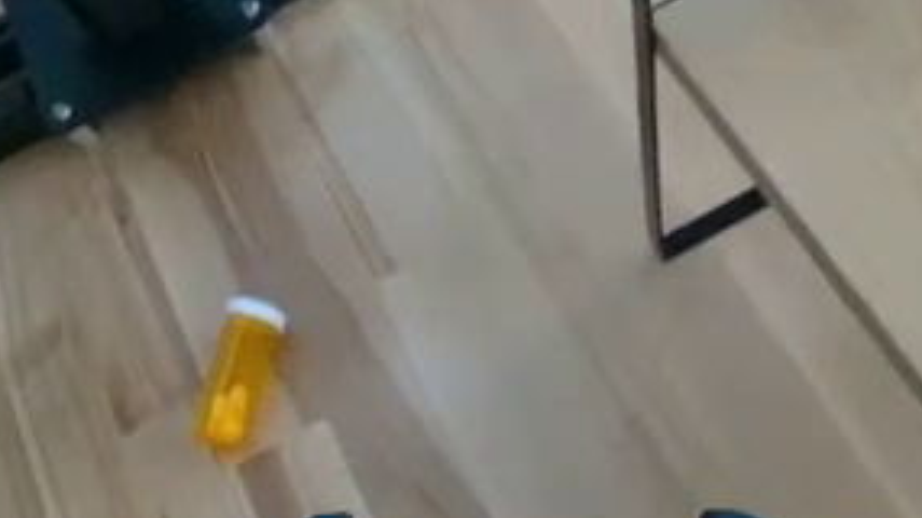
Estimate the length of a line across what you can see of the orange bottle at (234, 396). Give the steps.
True size ≈ 6.6 cm
Edges: (218, 452), (263, 303)
Apparent size = √((263 − 218)² + (452 − 303)²) = 156 px
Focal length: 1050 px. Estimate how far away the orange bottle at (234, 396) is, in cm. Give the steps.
Distance = focal length × true size / apparent size = 1050 × 6.6 / 156 = 44.4 cm
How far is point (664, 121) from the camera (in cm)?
46.7
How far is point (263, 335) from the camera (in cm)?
45.6
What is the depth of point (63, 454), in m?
0.470
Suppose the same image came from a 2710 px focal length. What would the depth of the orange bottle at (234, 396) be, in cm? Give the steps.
Distance = focal length × true size / apparent size = 2710 × 6.6 / 156 = 114.7 cm
